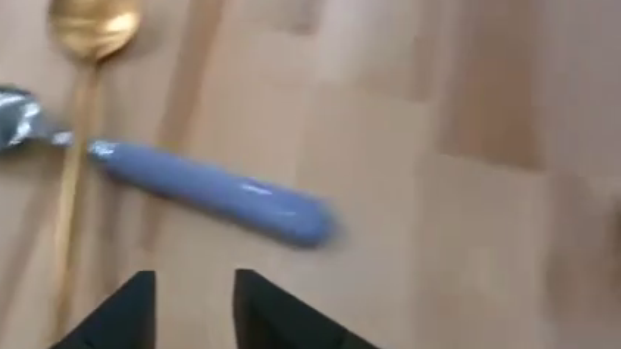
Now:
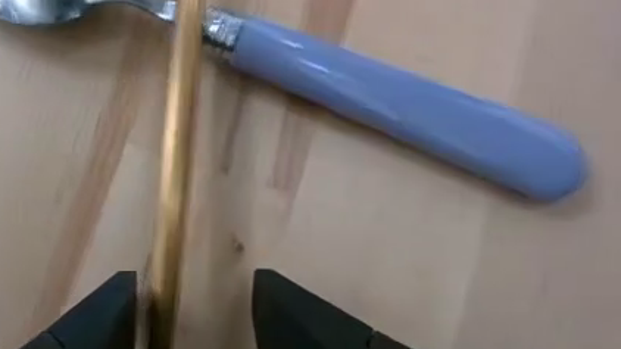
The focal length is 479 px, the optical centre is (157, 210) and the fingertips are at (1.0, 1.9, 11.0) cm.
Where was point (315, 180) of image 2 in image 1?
[168, 243]
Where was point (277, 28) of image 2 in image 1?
[134, 150]
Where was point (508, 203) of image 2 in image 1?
[292, 250]
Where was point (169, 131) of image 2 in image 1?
[62, 209]
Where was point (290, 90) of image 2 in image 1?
[147, 187]
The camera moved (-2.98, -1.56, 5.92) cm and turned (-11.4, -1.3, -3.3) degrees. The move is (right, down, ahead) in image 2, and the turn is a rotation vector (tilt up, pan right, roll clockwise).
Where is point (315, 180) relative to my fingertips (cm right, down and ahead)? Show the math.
Same point in image 1: (168, 243)
Lens distortion: small
Corrected for the turn = (168, 243) rotated by (11.4, 1.3, 3.3) degrees = (180, 148)
Shift in x = 180 - 315 = -135 px
Pixels from centre = 180 - 157 = 23 px
Depth = (focal length × move right - pixels from centre × move ahead) / shift = (479 × (-2.98) - 23 × 5.92) / (-135) = (-1427.42 - 136.16) / (-135) = -1563.58 / (-135) = 11.6 cm
Right of the camera = (x - centre x) × depth / focal length = (315 - 157) × 11.6 / 479 = 3.8 cm
Down from the camera = (y - centre y) × depth / focal length = (180 - 210) × 11.6 / 479 = -0.7 cm
Offset = (right, down, depth) - fingertips = (3.8, -0.7, 11.6) - (1.0, 1.9, 11.0) = (2.8, -2.6, 0.6) cm
If I closed now, would that point be between the fingertips? no
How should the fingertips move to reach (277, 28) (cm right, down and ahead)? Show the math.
Same point in image 1: (134, 150)
Lens distortion: small
Corrected for the turn = (134, 150) rotated by (11.4, 1.3, 3.3) degrees = (151, 49)
Shift in x = 151 - 277 = -126 px
Pixels from centre = 151 - 157 = -6 px
Depth = (focal length × move right - pixels from centre × move ahead) / shift = (479 × (-2.98) - (-6) × 5.92) / (-126) = (-1427.42 - (-35.52)) / (-126) = -1391.9 / (-126) = 11.0 cm
Right of the camera = (x - centre x) × depth / focal length = (277 - 157) × 11.0 / 479 = 2.8 cm
Down from the camera = (y - centre y) × depth / focal length = (28 - 210) × 11.0 / 479 = -4.2 cm
Offset = (right, down, depth) - fingertips = (2.8, -4.2, 11.0) - (1.0, 1.9, 11.0) = (1.8, -6.1, 0.0) cm
If I closed now, would that point be between the fingertips? no
